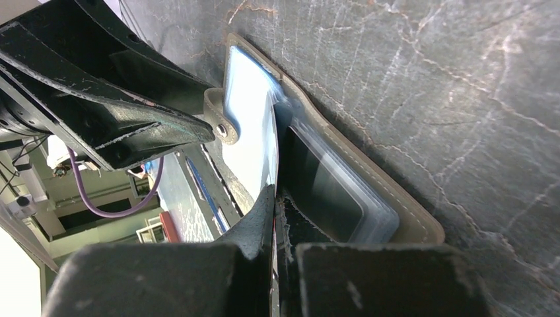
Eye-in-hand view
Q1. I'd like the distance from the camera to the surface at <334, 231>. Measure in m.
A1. Approx. 0.124 m

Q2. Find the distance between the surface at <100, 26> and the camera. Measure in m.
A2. Approx. 0.188 m

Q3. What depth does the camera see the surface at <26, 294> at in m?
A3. Approx. 3.281 m

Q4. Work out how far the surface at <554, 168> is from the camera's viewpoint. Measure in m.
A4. Approx. 0.064 m

